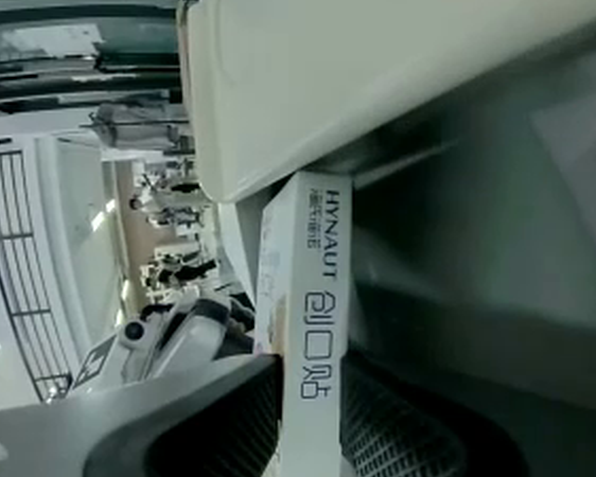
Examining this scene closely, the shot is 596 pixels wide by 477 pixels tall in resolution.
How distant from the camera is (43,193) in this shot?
3.900 meters

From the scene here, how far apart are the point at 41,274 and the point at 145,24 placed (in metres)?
4.283

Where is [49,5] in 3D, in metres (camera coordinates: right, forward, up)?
(-1.104, 0.981, 0.976)

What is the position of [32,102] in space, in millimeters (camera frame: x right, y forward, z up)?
(-3062, 2881, 1458)

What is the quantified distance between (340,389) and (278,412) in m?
0.023

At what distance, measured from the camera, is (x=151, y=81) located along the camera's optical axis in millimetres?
2577

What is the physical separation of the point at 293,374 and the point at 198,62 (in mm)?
175

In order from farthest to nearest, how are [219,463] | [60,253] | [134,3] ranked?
1. [60,253]
2. [134,3]
3. [219,463]

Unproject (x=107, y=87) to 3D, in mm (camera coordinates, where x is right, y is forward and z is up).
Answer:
(-1745, 2470, 1316)

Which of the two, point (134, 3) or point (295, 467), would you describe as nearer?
point (295, 467)

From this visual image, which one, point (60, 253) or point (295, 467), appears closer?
point (295, 467)

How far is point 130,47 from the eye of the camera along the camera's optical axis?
1675 mm

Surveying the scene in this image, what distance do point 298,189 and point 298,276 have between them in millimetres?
29

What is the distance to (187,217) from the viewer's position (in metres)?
4.319

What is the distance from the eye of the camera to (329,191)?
0.107 metres

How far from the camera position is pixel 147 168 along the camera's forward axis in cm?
427.2

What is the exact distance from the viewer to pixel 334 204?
0.351 ft

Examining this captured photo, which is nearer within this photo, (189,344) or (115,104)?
(189,344)

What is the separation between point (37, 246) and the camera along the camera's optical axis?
3.935 meters

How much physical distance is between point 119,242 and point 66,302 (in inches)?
47.36

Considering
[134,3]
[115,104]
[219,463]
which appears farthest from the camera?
[115,104]

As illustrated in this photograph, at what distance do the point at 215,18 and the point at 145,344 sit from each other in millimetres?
255

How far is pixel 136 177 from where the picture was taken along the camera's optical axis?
14.316 ft
